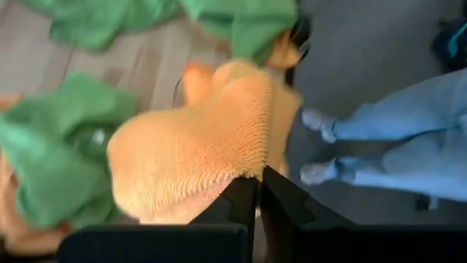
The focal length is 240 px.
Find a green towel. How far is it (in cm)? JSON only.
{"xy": [59, 126], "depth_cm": 31.2}
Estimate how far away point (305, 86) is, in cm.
148.0
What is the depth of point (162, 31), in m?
0.43
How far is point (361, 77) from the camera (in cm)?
155.0
